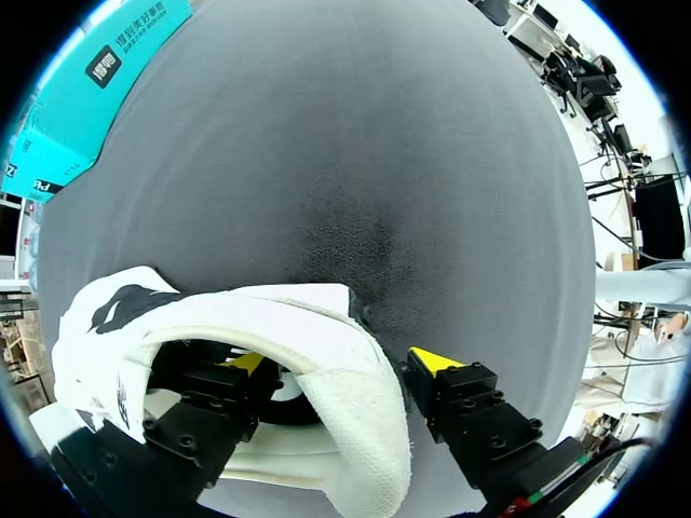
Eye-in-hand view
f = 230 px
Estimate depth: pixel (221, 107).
14.5cm.
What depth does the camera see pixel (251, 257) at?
14.3cm.
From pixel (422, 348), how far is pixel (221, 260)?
15.4cm.
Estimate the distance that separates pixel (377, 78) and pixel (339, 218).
14.6cm.
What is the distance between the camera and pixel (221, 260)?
14.1cm.
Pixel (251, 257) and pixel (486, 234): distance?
17.8cm.
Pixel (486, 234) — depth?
15.7cm.
